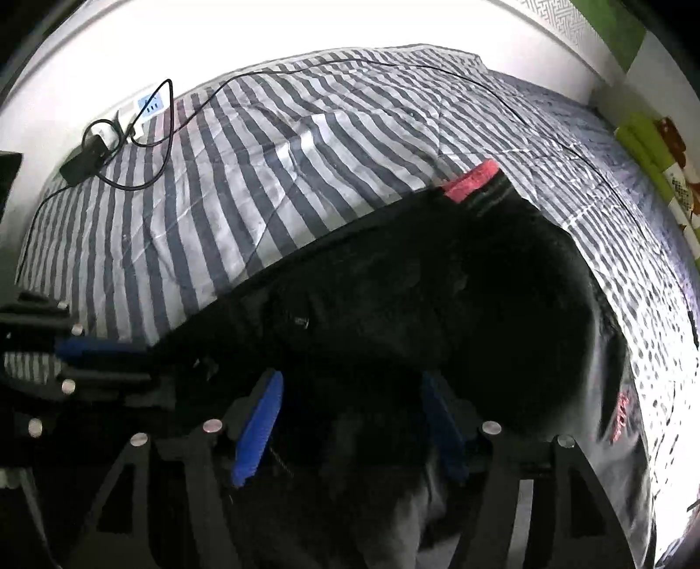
The depth of the spot at [194, 109] minus the depth of the spot at [535, 418] comes out to 11.6cm.
In camera coordinates, the spot at [470, 365] has a depth of 11.9cm.
Judging by eye, the spot at [152, 211] is 15.2cm from the camera.
The spot at [187, 213] sits 15.1cm from the camera.
Seen from the camera, the spot at [273, 520] lies at a depth of 9.0cm.
In this image, the depth of the spot at [368, 514] is roughly 9.1cm.
